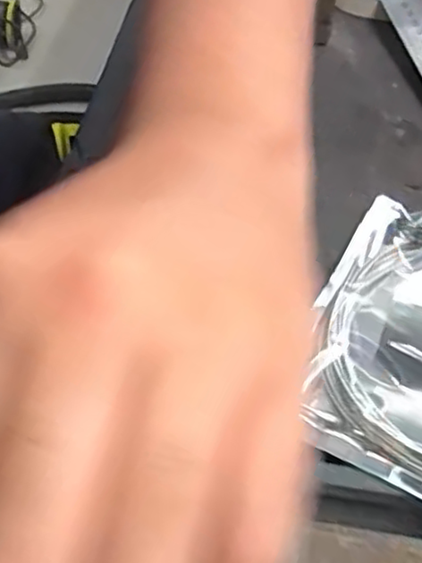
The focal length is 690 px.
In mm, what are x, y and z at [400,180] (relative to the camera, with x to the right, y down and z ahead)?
(108, -58, 382)

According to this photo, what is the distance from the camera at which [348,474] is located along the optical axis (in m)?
0.263

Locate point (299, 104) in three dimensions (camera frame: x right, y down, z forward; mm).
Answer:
(30, -61, 227)

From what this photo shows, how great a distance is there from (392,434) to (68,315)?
170mm

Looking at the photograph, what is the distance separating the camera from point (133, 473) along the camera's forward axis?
13.0 centimetres

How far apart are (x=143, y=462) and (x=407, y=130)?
1.080 ft

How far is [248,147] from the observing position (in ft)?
0.672

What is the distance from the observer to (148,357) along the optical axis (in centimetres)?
13.6

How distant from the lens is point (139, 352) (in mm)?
136

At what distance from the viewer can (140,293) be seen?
0.142m

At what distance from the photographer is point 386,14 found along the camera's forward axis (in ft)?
1.522

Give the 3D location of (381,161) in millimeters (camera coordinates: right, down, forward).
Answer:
(101, -72, 396)

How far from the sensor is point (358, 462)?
26.5 cm

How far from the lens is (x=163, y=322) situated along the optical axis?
0.462 feet

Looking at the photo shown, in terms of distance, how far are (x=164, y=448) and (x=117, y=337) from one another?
2.2 centimetres
